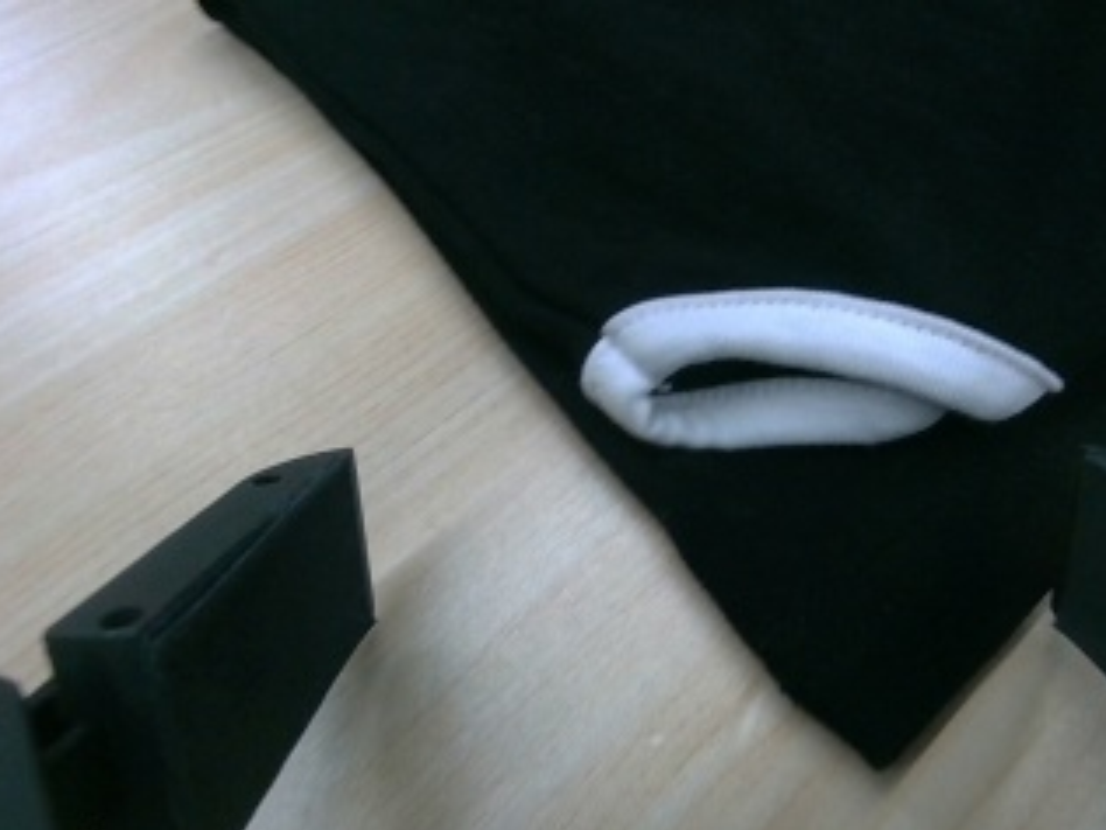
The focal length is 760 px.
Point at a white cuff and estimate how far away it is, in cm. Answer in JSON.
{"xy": [810, 369], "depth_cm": 10.3}
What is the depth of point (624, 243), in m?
0.130
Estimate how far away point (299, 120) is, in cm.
15.9
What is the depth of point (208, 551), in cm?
6.5
